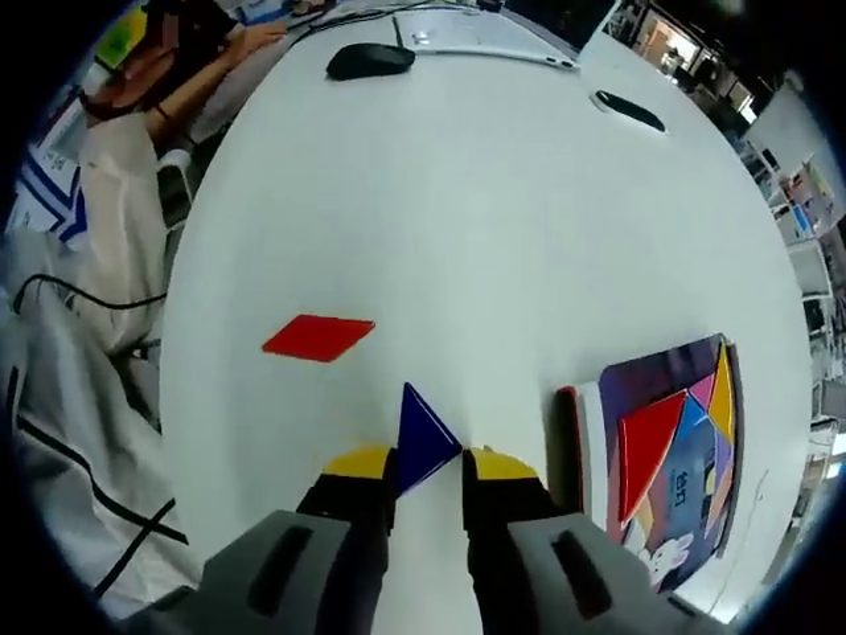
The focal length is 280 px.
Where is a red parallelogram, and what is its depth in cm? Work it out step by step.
Location: (317, 336)
Edges: (316, 360), (320, 316)
Apparent size = sqrt((320 - 316)^2 + (360 - 316)^2) = 44 px
Physical size: about 2.3 cm
Depth = focal length * physical size / apparent size = 280 * 2.3 / 44 = 14.6 cm
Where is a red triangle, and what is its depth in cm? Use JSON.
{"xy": [648, 443], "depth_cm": 10.2}
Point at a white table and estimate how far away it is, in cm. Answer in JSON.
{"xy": [448, 225], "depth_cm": 15.5}
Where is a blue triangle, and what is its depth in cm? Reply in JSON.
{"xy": [426, 450], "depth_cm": 12.1}
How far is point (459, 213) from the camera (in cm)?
15.8
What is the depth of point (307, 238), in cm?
15.3
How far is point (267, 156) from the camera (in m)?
0.18
